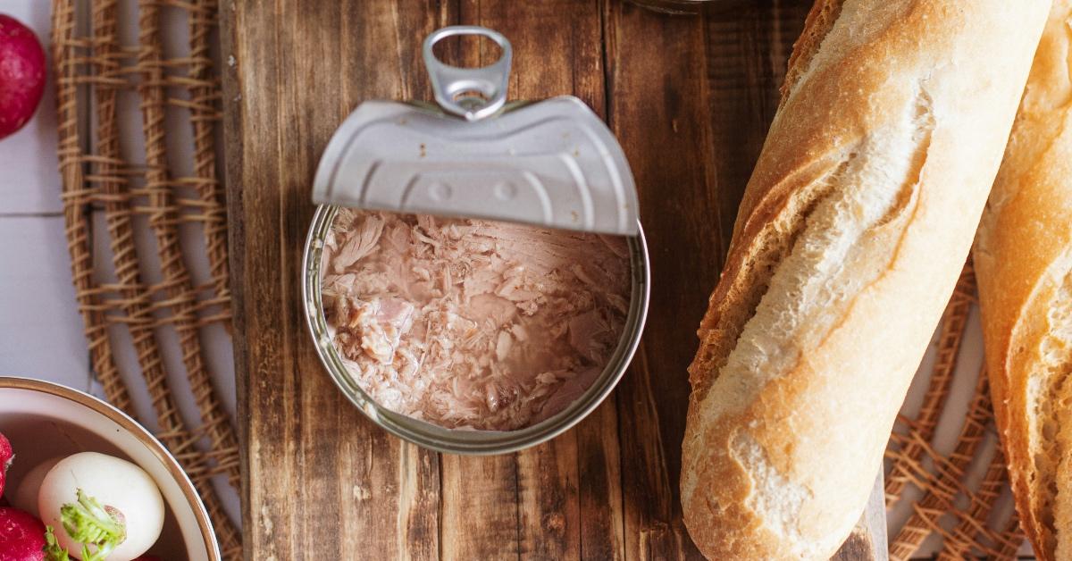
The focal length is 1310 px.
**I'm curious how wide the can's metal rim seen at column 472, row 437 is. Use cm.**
7.7 cm

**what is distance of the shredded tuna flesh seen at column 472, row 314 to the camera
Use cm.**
32.8 cm

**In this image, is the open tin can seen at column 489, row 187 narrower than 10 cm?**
yes

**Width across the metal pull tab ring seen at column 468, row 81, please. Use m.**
0.020 m

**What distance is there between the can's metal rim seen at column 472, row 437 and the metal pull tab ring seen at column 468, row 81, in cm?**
8.8 cm

